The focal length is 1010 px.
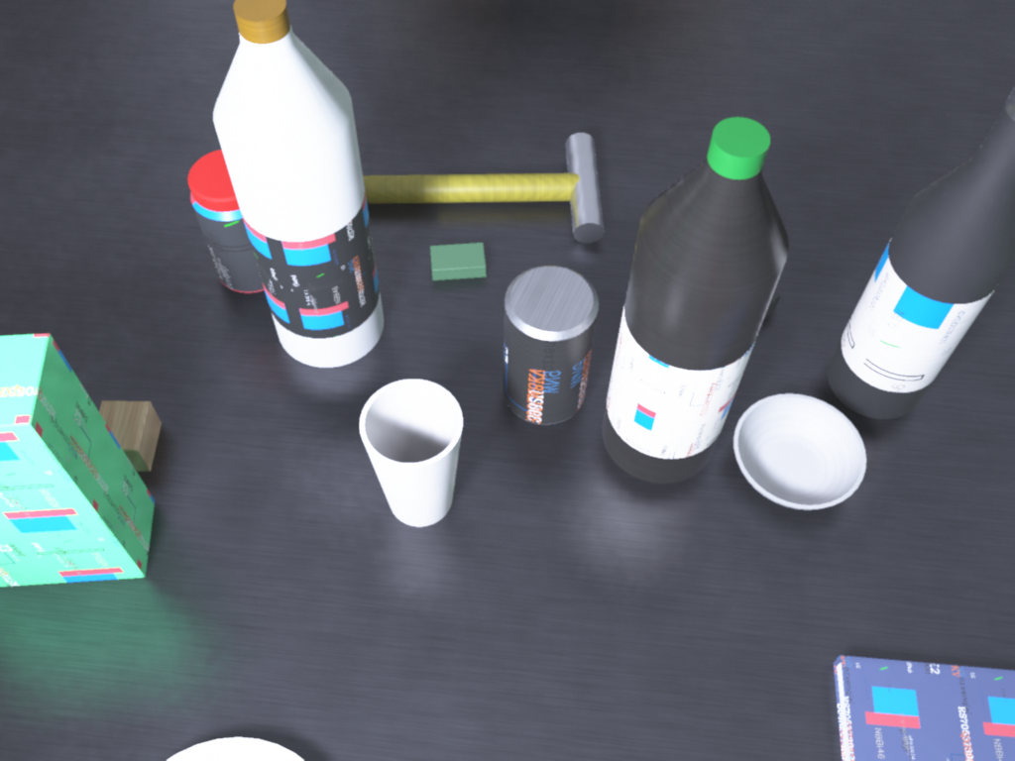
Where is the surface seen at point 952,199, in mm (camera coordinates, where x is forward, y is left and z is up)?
(633, -278, 113)

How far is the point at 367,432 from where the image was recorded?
2.200 feet

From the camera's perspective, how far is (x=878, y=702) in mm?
663

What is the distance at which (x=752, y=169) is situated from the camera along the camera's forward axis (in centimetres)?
53.1

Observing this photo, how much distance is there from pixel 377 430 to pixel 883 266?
0.37 metres

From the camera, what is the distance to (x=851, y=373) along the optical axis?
78.0cm

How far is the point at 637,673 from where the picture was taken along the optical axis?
0.69 meters

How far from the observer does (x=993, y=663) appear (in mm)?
696

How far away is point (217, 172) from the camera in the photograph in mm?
777

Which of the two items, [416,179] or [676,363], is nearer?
[676,363]

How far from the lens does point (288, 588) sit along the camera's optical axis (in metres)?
0.72

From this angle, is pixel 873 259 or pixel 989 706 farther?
pixel 873 259

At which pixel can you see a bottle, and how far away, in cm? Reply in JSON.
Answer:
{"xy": [694, 307], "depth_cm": 58.4}

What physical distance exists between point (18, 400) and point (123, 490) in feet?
0.49

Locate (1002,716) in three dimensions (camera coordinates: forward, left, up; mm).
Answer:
(658, -322, -219)

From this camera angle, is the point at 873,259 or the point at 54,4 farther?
the point at 54,4

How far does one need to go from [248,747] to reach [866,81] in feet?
2.74

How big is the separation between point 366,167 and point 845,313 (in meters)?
0.45
